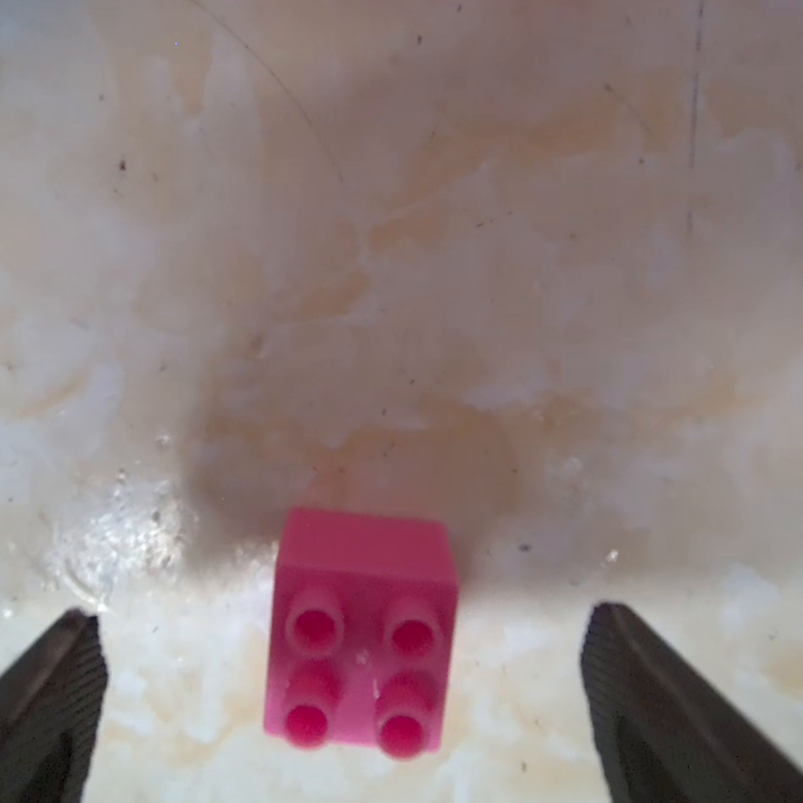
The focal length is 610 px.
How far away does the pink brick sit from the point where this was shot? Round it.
11cm
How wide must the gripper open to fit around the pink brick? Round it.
3cm
